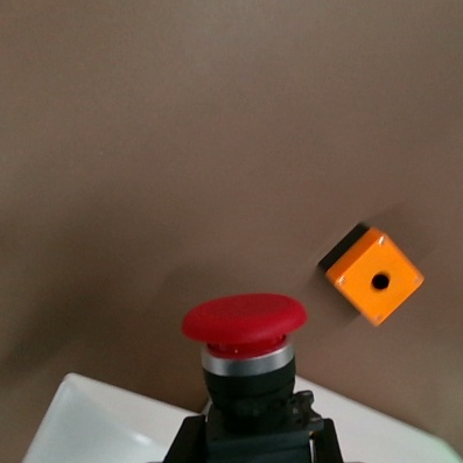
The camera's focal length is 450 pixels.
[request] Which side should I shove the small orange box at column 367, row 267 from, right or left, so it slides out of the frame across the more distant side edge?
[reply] right
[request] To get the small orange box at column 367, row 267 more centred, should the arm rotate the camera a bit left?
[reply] no
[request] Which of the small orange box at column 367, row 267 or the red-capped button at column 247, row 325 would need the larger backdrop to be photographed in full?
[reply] the small orange box
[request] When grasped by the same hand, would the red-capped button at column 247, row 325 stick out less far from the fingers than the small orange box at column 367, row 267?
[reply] yes
